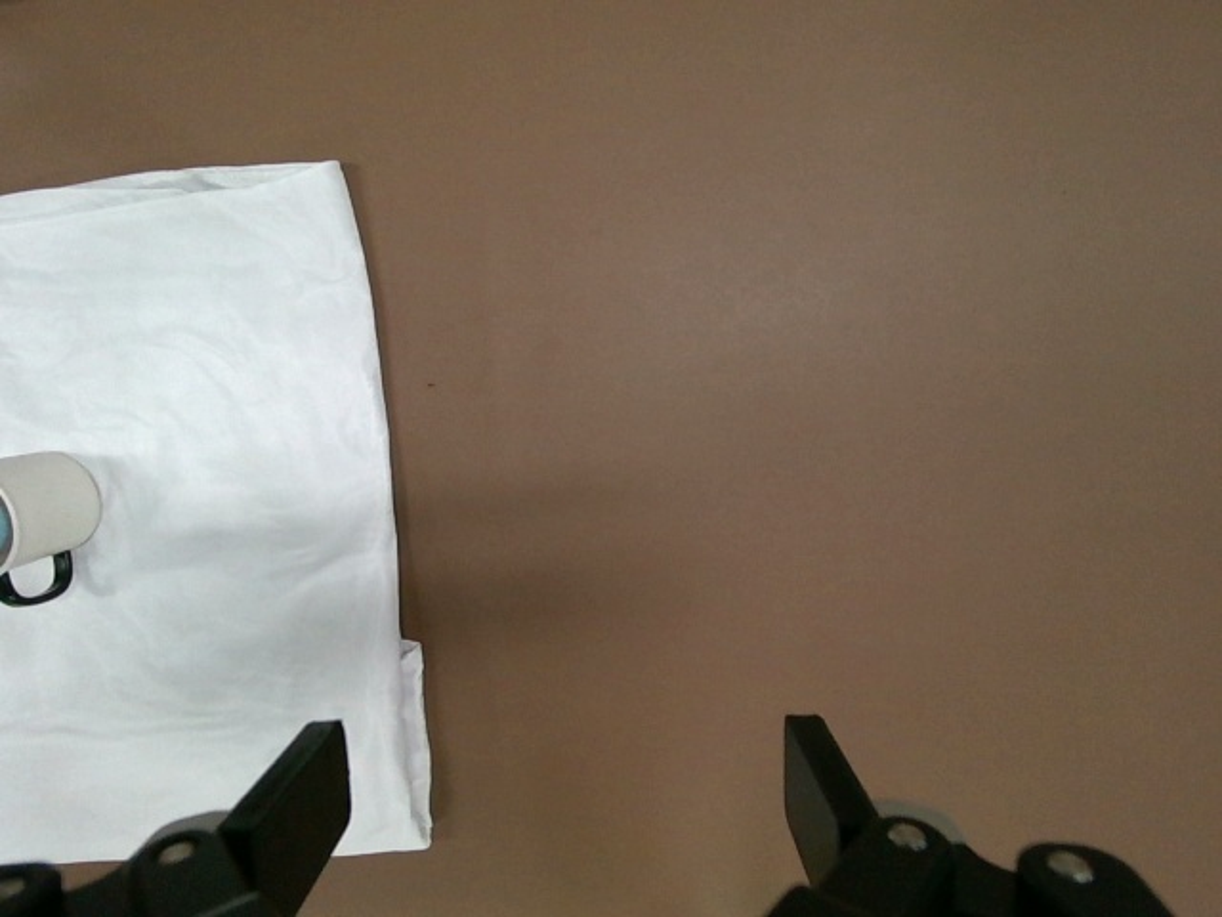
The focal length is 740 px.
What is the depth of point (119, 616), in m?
0.65
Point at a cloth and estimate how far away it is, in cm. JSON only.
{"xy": [188, 342], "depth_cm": 62.7}
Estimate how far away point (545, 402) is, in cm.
62.4
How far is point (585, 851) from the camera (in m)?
0.67
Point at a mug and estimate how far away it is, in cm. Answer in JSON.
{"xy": [48, 491], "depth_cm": 59.4}
